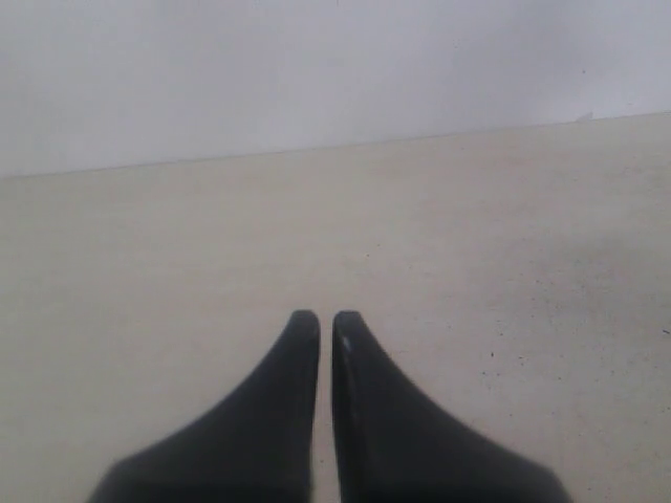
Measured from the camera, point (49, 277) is 48.3 centimeters away.
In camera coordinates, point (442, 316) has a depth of 38.9 centimeters.
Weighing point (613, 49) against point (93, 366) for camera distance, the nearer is point (93, 366).
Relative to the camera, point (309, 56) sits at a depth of 62.2 centimeters.
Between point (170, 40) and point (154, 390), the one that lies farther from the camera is point (170, 40).
